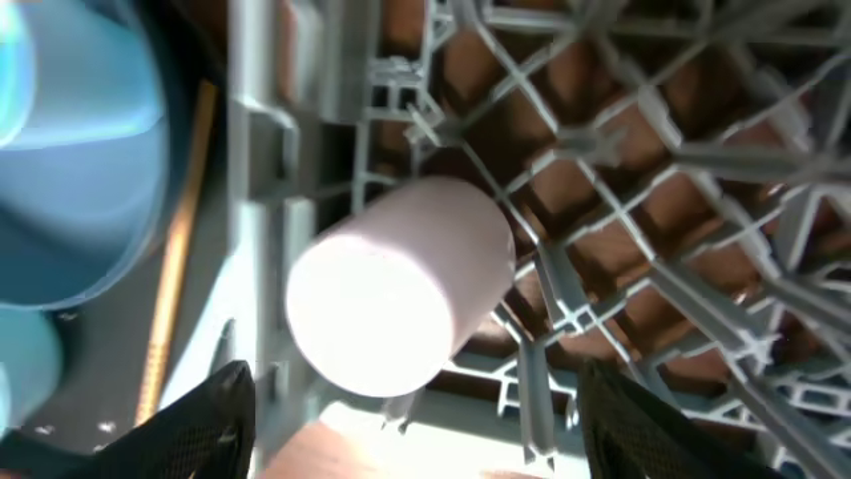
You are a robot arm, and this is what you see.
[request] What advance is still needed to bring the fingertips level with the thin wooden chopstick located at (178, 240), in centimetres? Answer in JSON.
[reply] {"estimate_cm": 16.0}
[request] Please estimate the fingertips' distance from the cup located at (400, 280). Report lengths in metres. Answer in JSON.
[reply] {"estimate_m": 0.040}
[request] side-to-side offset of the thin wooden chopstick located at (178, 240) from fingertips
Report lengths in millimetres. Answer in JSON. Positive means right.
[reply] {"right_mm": -146}
